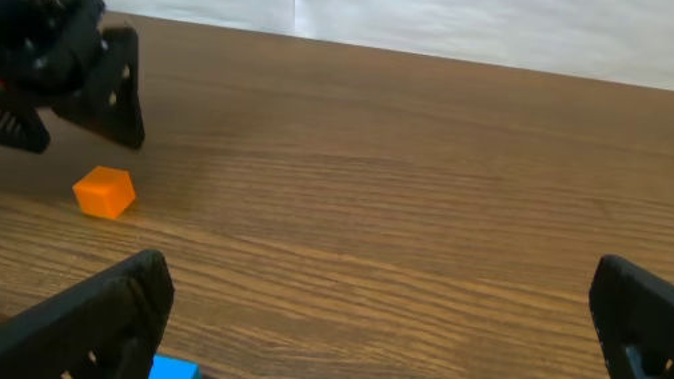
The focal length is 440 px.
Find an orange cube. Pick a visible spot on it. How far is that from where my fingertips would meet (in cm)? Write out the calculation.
Where the fingertips would meet: pixel (379, 277), depth ≈ 9.9 cm
Orange cube: pixel (106, 196), depth ≈ 31.6 cm
Forward = object depth - fingertip depth = 31.6 - 9.9 = 21.7 cm
Right of the fingertips ≈ -19.9 cm
Down from the fingertips ≈ 0.8 cm
Total distance = √(forward² + right² + down²) = √(21.7² + (-19.9)² + 0.8²) = 29.5 cm
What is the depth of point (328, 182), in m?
0.382
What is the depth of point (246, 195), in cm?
36.0
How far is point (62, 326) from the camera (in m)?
0.068
